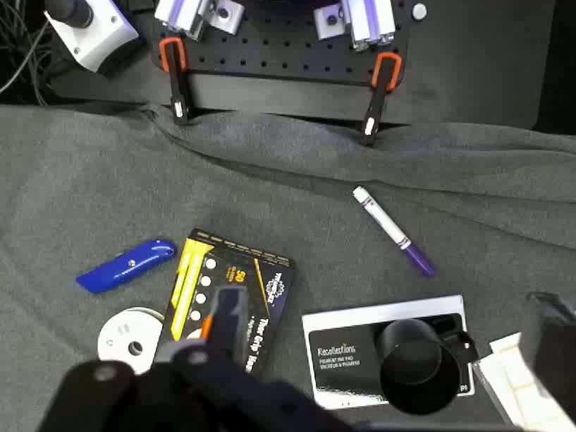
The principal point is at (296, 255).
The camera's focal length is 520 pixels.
> What translation vector, in centimetres, points from the camera to the mug? Axes: x right, y down, z forward.
(14.4, 12.5, 60.3)
> How many centimetres is the clamps from the camera along each axis? The axes are x right, y down, z forward; give signed x, y, z.
(9.7, -17.5, 60.6)
